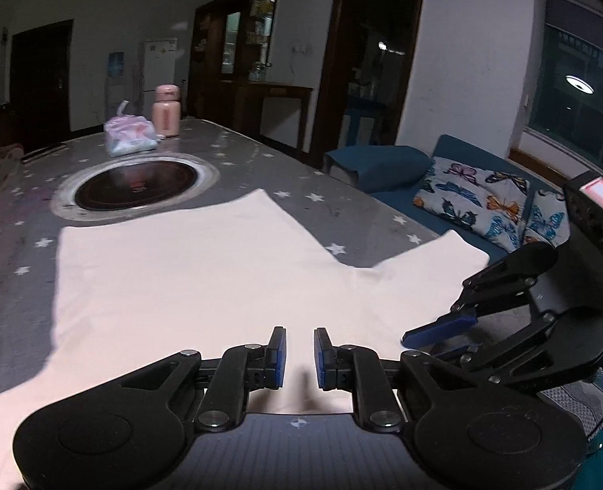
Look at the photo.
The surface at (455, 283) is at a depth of 30.5 cm.
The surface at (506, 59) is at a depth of 115.2 cm.
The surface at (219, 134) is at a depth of 78.5 cm.
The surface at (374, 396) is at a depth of 6.7 cm.
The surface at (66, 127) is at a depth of 302.7 cm.
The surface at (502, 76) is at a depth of 121.9 cm.
